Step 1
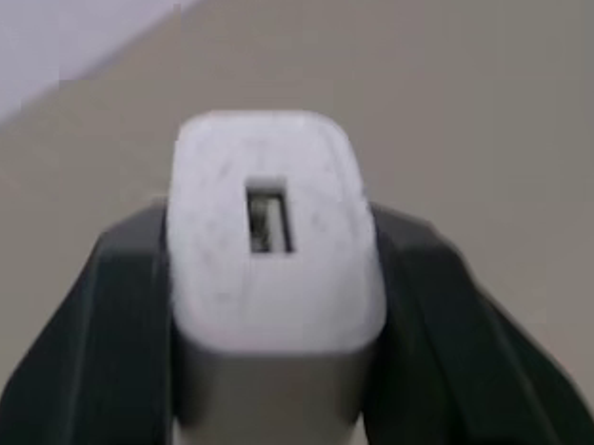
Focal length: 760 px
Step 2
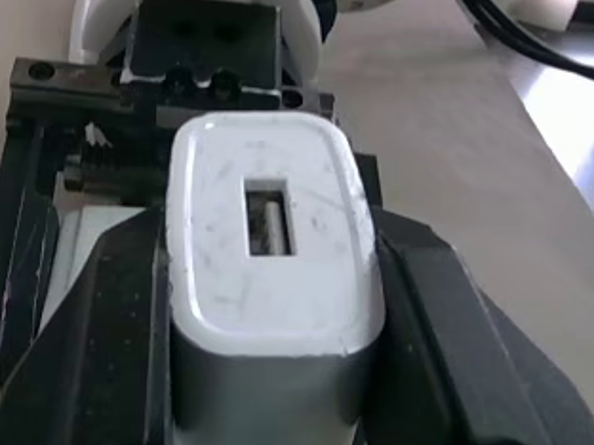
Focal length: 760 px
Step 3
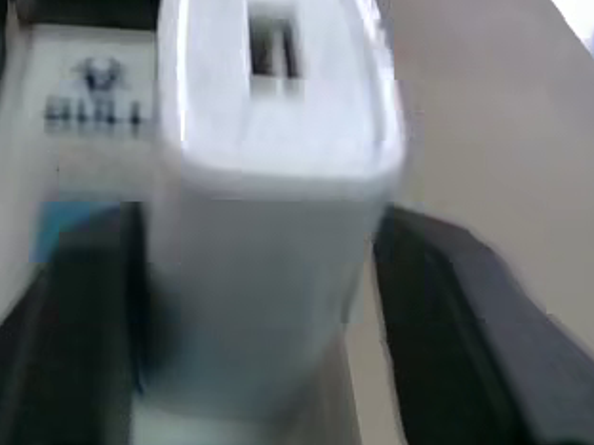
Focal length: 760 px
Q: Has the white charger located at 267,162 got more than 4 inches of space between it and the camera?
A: No
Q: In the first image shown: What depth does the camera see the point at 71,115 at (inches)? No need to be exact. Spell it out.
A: Twenty-three inches
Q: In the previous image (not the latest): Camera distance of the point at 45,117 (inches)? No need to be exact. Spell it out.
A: Seven inches
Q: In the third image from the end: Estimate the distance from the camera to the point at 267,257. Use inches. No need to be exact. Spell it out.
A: Three inches
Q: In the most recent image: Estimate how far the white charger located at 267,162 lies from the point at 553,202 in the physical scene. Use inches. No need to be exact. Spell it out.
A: Six inches
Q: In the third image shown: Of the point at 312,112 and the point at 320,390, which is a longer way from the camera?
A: The point at 320,390
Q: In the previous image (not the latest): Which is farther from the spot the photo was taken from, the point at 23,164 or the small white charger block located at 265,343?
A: The point at 23,164
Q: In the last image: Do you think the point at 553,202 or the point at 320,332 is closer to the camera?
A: The point at 320,332
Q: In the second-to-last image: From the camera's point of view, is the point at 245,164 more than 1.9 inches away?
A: Yes
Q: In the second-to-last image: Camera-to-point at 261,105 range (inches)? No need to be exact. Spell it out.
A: Seven inches
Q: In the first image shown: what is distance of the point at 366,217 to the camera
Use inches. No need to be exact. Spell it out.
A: Three inches
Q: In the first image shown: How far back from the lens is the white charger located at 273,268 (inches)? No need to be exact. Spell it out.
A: Three inches
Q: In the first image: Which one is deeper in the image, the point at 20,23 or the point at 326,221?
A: The point at 20,23
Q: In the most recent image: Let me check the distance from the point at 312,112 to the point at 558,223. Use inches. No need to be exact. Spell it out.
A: Five inches
